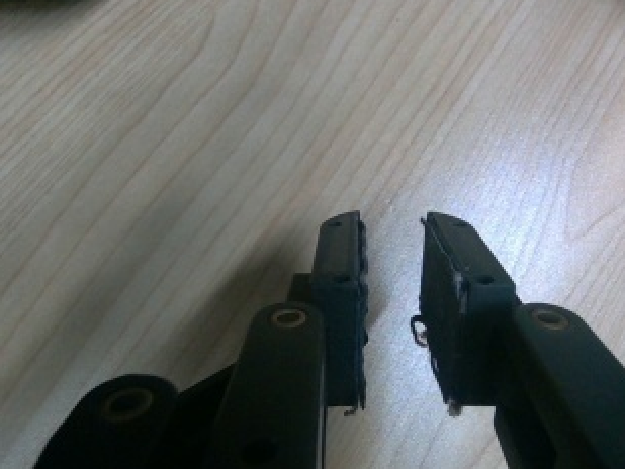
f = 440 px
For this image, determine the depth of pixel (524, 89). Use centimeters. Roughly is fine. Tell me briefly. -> Along the camera's viewing axis, pixel (524, 89) is 14 cm out.
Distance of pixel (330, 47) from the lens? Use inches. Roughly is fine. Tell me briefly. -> Seen from the camera, pixel (330, 47) lies at a depth of 5 in.
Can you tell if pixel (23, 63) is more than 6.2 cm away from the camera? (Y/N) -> Y
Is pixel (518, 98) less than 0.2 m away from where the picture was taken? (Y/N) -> Y
